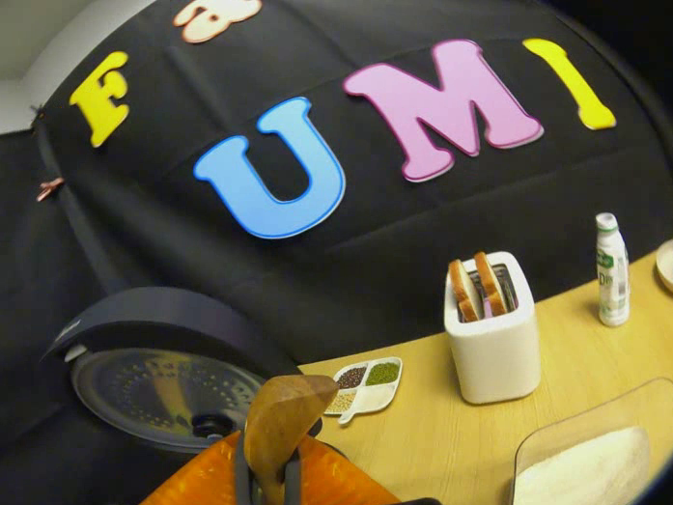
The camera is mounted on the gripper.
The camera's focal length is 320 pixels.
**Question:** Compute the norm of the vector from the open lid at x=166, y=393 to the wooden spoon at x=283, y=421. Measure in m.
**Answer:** Straight line: 0.175 m.

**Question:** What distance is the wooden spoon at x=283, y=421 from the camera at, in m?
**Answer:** Approximately 0.089 m.

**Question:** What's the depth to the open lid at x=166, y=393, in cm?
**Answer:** Approximately 19.9 cm.

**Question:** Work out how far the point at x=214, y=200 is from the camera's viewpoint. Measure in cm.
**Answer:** The camera is 69.5 cm from the point at x=214, y=200.

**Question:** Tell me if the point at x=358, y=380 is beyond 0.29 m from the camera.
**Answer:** yes

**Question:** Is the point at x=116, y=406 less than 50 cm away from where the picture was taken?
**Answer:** yes

